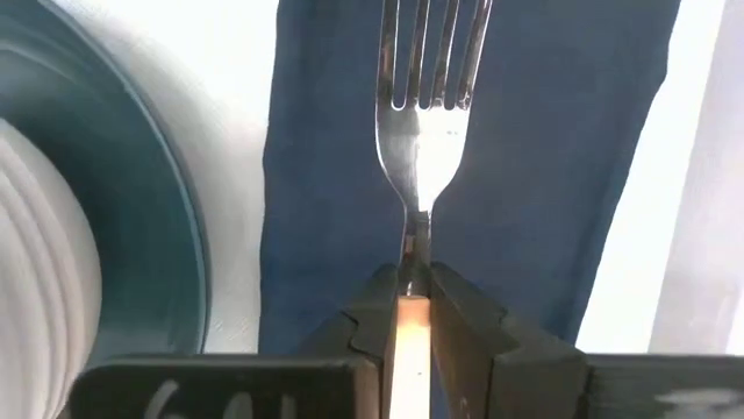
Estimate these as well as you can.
Is the navy cloth at (558, 175) leftward or rightward of the gripper? right
Give me the depth of the fork at (433, 105). Answer in mm. Number only. 106
Gripper-to-fork at (433, 105) alignment offset, please. Answer in mm. right by 6 and up by 46
wrist camera: gripper needs up or down to point at the navy cloth at (558, 175)? up
How far is it, along the gripper's heading, from the fingertips to the navy cloth at (558, 175)? Answer in mm. Number only. 33
